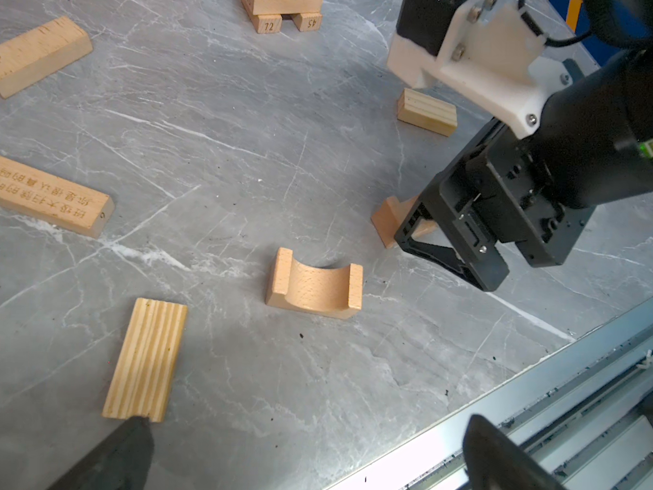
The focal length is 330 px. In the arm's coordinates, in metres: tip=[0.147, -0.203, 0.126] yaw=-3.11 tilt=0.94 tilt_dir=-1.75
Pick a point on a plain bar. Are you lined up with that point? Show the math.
Plain bar: pixel (29, 58)
Spot straight below the gripper: (250, 424)
Error right in the picture ≈ -0.175 m
Error up in the picture ≈ 0.222 m
Picture right, in the arm's axes = (cos(yaw), sin(yaw)) = (cos(-3.11), sin(-3.11)) = (-1.000, -0.032)
Picture up, in the arm's axes = (-sin(yaw), cos(yaw)) = (0.032, -1.000)
Move = error right * picture right + error up * picture up = -0.175 * (-1.000, -0.032) + 0.222 * (0.032, -1.000) = (0.182, -0.216) m
Target = tip + move = (0.147, -0.203) + (0.182, -0.216) = (0.329, -0.419) m
Length of the move = sqrt(0.182^2 + (-0.216)^2) = 0.282 m
Lined up (within 0.02 m)? 0.282 >= 0.02, so no
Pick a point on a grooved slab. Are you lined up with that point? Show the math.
Grooved slab: pixel (147, 358)
Spot straight below the gripper: (250, 424)
Error right in the picture ≈ -0.061 m
Error up in the picture ≈ 0.032 m
Picture right, in the arm's axes = (cos(yaw), sin(yaw)) = (cos(-3.11), sin(-3.11)) = (-1.000, -0.032)
Picture up, in the arm's axes = (-sin(yaw), cos(yaw)) = (0.032, -1.000)
Move = error right * picture right + error up * picture up = -0.061 * (-1.000, -0.032) + 0.032 * (0.032, -1.000) = (0.062, -0.030) m
Target = tip + move = (0.147, -0.203) + (0.062, -0.030) = (0.209, -0.233) m
Length of the move = sqrt(0.062^2 + (-0.030)^2) = 0.069 m
Lined up (within 0.02 m)? 0.069 >= 0.02, so no
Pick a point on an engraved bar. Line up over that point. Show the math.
Engraved bar: pixel (38, 195)
Spot straight below the gripper: (250, 424)
Error right in the picture ≈ -0.139 m
Error up in the picture ≈ 0.119 m
Picture right, in the arm's axes = (cos(yaw), sin(yaw)) = (cos(-3.11), sin(-3.11)) = (-1.000, -0.032)
Picture up, in the arm's axes = (-sin(yaw), cos(yaw)) = (0.032, -1.000)
Move = error right * picture right + error up * picture up = -0.139 * (-1.000, -0.032) + 0.119 * (0.032, -1.000) = (0.143, -0.115) m
Target = tip + move = (0.147, -0.203) + (0.143, -0.115) = (0.290, -0.318) m
Length of the move = sqrt(0.143^2 + (-0.115)^2) = 0.184 m
Lined up to begin with (within 0.02 m)? 0.184 >= 0.02, so no
